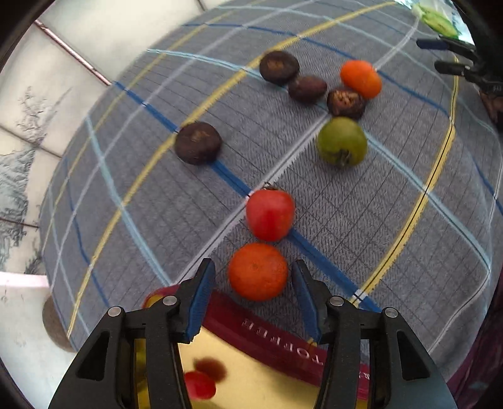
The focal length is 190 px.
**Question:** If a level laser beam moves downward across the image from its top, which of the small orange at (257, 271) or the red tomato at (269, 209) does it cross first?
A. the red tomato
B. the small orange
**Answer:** A. the red tomato

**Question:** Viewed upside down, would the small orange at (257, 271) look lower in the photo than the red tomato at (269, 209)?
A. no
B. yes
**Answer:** A. no

